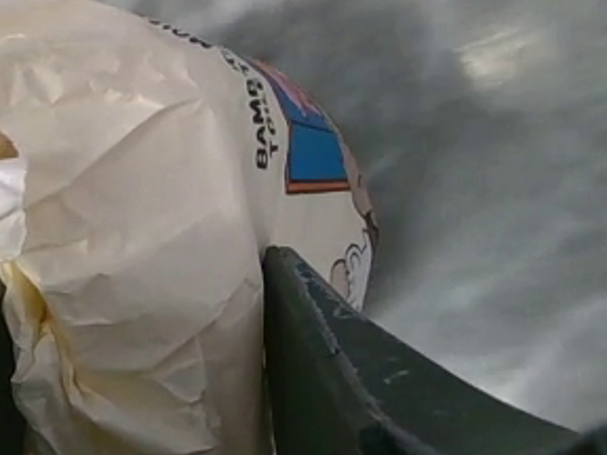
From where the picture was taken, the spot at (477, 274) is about 9.8 in away.
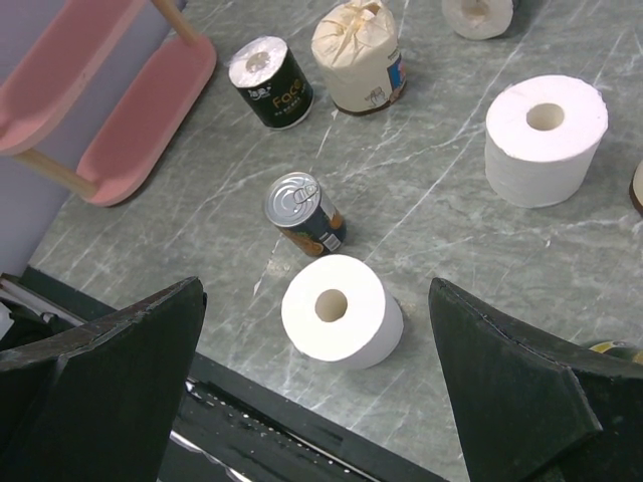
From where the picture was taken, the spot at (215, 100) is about 29.3 in away.
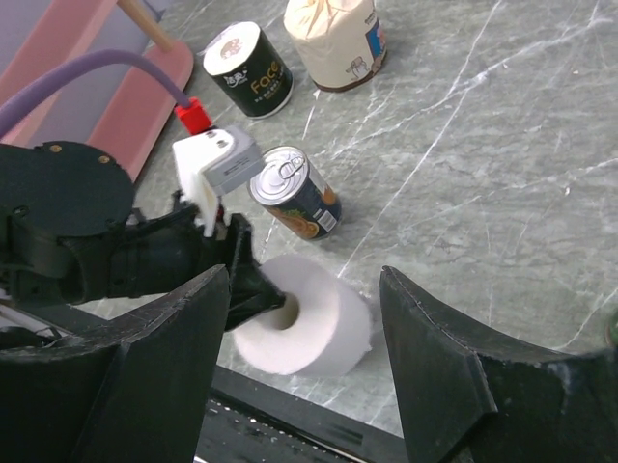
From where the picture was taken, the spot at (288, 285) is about 14.2 in away.
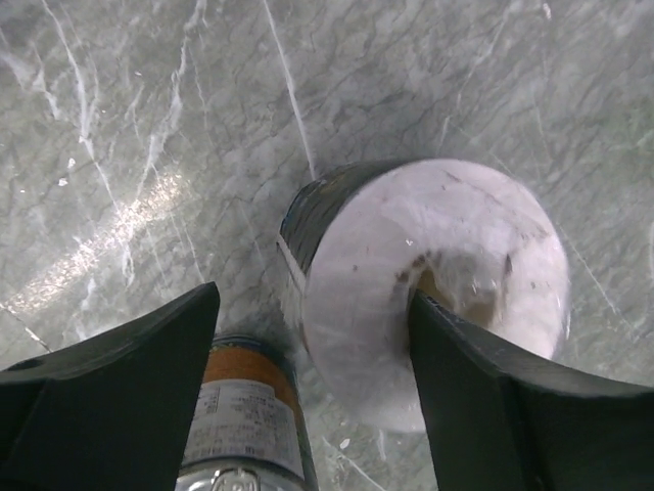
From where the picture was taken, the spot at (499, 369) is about 3.0 in away.
